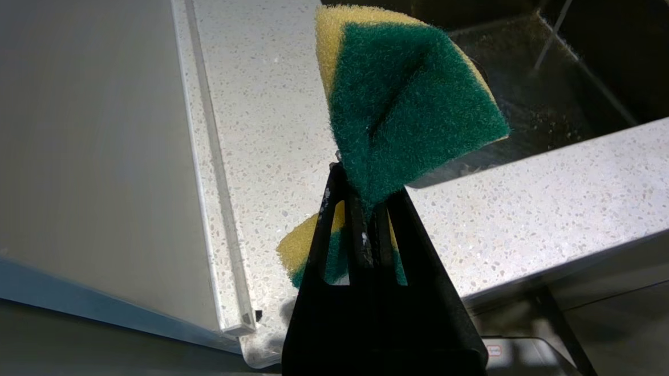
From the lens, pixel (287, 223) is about 332 mm away.
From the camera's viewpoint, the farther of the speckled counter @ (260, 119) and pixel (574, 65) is pixel (574, 65).
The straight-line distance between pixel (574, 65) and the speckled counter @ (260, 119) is 644 mm.
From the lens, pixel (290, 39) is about 437 mm away.
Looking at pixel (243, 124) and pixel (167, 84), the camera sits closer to pixel (167, 84).
